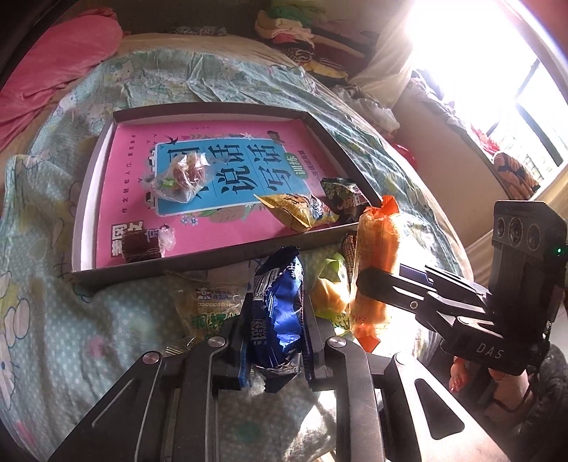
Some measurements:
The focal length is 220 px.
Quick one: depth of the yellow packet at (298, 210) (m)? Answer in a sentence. Seen from the camera, the yellow packet at (298, 210) lies at a depth of 0.140 m.
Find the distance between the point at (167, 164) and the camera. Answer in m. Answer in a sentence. The camera sees the point at (167, 164) at a depth of 0.203 m.
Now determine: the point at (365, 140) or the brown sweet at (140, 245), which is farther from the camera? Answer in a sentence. Of the point at (365, 140) and the brown sweet at (140, 245), the camera is farther from the point at (365, 140).
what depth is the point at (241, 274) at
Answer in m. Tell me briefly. The camera depth at the point at (241, 274) is 0.168 m.
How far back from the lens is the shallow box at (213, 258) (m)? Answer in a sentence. Looking through the camera, the shallow box at (213, 258) is about 0.147 m away.
